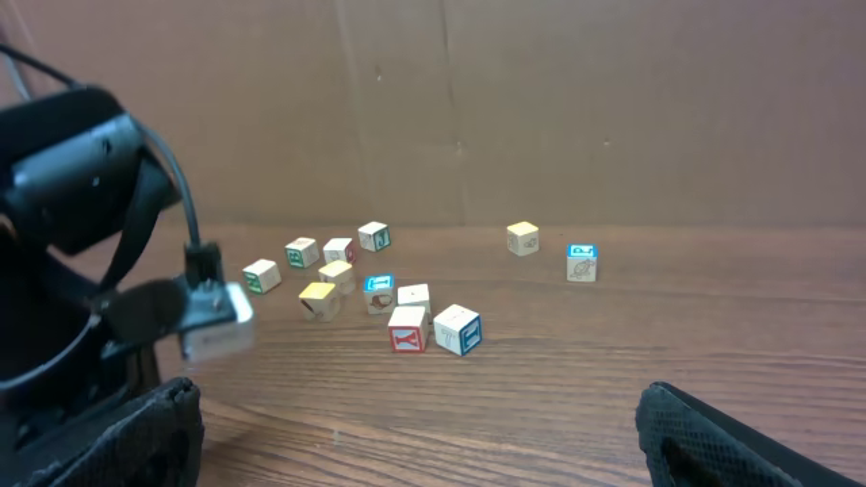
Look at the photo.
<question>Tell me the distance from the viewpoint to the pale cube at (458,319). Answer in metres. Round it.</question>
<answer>0.39 m</answer>
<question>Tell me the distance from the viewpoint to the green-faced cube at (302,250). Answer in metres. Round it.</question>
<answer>0.57 m</answer>
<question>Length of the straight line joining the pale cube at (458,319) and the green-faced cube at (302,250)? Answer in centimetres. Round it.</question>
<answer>27 cm</answer>
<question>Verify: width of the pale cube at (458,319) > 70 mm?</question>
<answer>No</answer>
